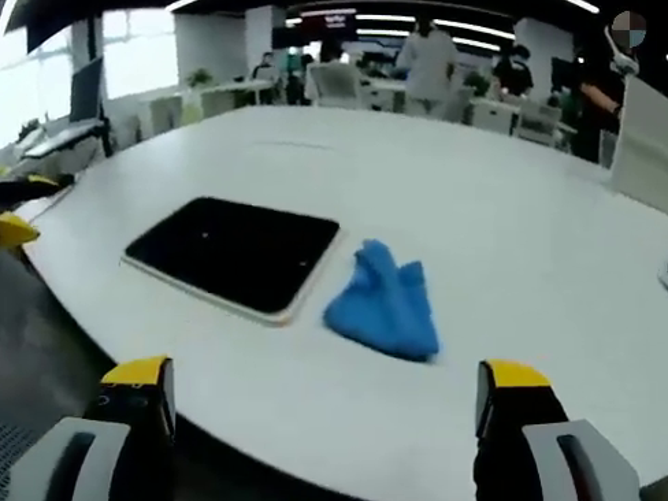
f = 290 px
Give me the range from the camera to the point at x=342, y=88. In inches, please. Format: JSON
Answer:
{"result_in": 79.7}
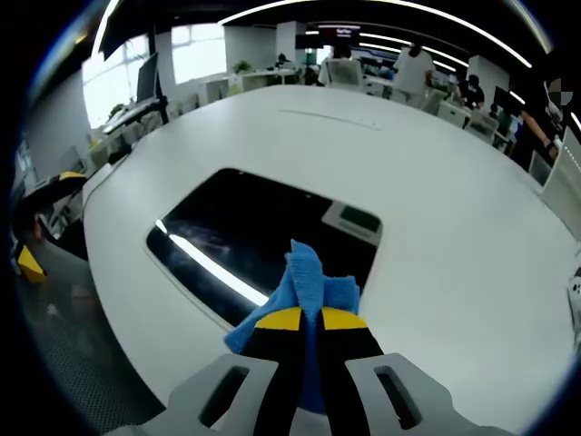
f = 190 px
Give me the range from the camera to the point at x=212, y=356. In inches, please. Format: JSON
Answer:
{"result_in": 4.1}
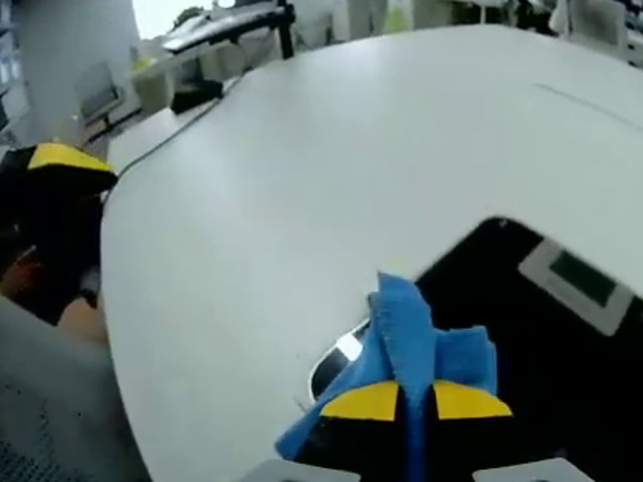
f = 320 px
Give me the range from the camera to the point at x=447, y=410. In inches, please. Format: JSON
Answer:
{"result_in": 3.1}
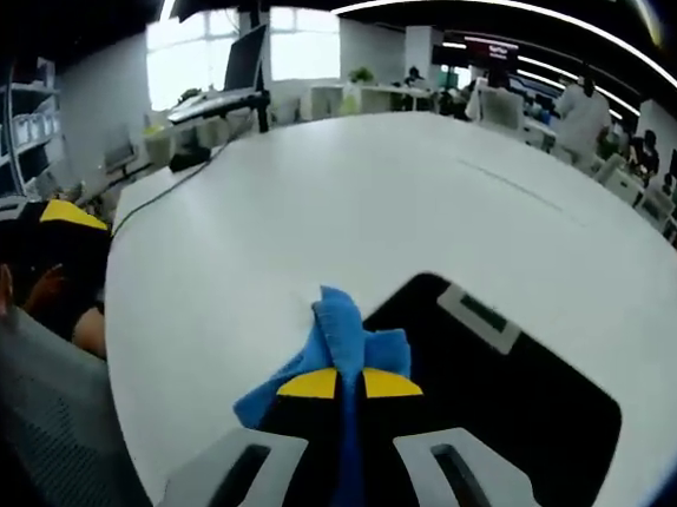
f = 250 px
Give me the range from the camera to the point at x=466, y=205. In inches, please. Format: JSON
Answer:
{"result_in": 11.2}
